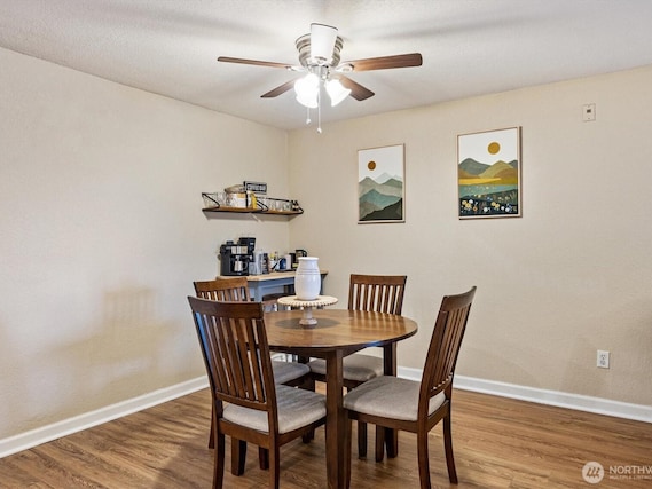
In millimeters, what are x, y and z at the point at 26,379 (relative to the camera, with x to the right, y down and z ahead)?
(-1784, 806, 2635)

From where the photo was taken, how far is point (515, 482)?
2197 mm

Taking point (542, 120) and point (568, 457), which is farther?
point (542, 120)

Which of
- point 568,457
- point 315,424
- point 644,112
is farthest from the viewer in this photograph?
point 644,112

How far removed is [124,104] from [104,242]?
99 centimetres

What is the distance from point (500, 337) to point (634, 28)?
2.19 metres

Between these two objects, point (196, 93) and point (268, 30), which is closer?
point (268, 30)

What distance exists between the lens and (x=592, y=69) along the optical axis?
2957mm

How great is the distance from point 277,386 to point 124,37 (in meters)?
2.06

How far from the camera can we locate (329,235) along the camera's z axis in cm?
437

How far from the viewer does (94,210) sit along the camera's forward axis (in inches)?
117

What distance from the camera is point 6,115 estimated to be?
2.55 m

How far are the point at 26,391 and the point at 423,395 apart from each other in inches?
91.4

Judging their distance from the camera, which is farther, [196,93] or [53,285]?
[196,93]

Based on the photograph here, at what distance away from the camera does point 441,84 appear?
3.23m

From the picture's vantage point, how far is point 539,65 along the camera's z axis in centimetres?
289

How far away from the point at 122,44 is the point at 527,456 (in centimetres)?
322

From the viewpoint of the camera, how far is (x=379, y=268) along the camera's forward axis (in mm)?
4053

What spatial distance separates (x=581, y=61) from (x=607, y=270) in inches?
54.8

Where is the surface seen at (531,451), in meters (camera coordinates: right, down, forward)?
(1.15, 1.16, 2.52)

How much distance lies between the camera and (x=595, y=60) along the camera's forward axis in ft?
9.18

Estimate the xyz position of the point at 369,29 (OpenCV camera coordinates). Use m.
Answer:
(0.23, -1.14, 2.36)

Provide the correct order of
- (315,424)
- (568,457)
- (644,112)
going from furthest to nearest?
(644,112) → (568,457) → (315,424)
